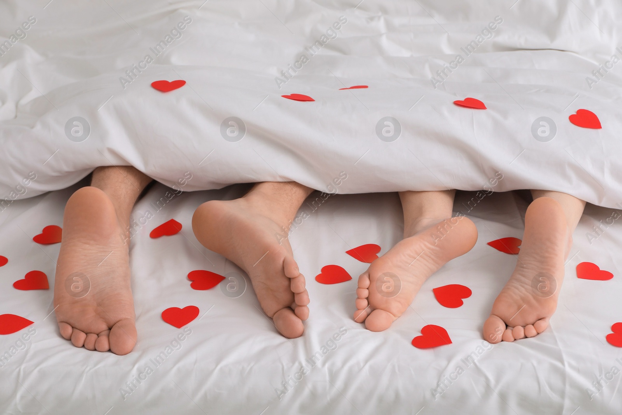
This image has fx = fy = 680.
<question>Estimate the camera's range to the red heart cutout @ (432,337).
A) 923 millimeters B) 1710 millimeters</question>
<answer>A)</answer>
